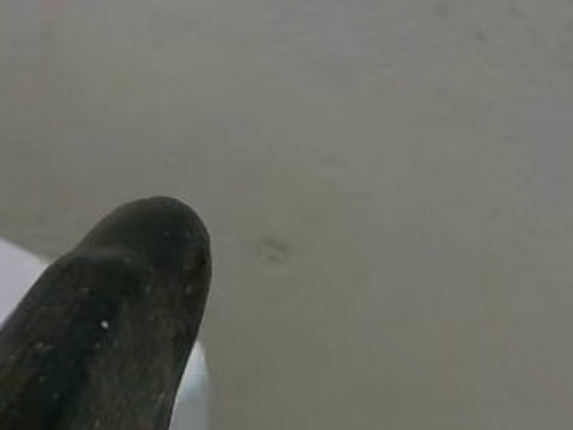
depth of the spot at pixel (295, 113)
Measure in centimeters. around 39.4 cm
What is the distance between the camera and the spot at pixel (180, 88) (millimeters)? around 435 mm
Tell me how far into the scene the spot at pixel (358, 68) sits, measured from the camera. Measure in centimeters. around 36.1 cm
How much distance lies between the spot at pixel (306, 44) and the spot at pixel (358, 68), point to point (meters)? around 0.033 m
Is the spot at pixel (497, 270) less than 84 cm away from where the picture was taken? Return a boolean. true
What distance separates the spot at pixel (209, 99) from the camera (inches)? around 16.8 in
